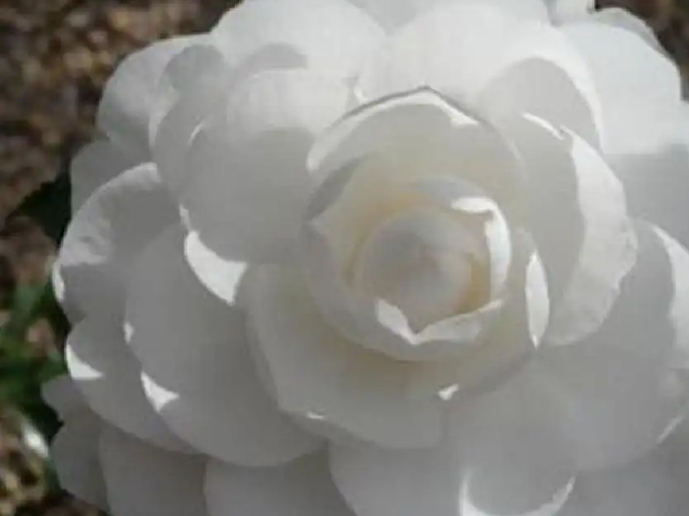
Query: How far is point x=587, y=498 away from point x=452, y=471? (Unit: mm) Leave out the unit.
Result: 19
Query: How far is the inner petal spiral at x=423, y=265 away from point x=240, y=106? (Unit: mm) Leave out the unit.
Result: 32
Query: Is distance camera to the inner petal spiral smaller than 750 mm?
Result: yes
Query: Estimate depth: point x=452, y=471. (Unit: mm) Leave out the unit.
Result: 327
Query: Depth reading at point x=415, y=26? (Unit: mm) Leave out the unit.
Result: 327
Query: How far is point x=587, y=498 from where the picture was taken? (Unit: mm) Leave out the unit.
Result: 332
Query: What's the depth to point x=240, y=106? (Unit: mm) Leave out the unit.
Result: 318
